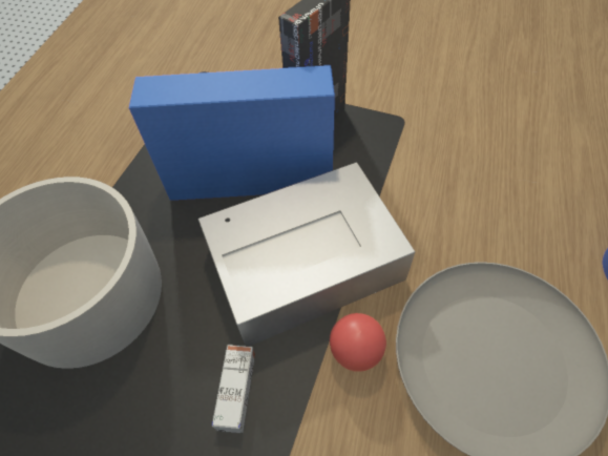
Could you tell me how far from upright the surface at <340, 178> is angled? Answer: ~90 deg
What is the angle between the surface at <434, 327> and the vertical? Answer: ~89 deg
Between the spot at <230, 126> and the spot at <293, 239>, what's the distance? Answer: ~10 cm
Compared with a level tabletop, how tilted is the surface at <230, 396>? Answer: ~0 deg
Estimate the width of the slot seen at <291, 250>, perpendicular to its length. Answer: ~4 cm
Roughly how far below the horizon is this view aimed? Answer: ~57 deg
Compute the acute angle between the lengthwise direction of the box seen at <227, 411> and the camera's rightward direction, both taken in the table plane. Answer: ~84 deg
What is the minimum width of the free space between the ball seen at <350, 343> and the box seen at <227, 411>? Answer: ~6 cm
